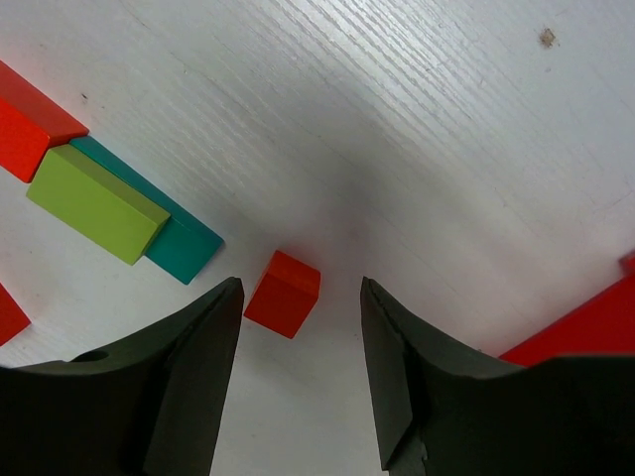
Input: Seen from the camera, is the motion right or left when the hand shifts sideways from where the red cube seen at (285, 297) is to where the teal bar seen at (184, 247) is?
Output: Left
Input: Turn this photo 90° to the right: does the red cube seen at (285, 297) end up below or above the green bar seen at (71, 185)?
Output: Below
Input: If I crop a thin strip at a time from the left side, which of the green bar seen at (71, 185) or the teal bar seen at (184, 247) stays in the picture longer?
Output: The teal bar
